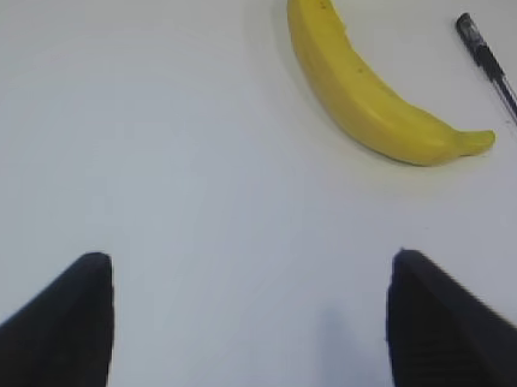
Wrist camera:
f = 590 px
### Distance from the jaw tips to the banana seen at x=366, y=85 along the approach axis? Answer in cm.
27.6 centimetres

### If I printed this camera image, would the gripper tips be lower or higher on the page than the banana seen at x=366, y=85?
lower

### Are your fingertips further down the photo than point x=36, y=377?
no

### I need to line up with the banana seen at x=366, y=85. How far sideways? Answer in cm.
7.9 centimetres right

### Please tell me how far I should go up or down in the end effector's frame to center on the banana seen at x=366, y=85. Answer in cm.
3.5 centimetres down

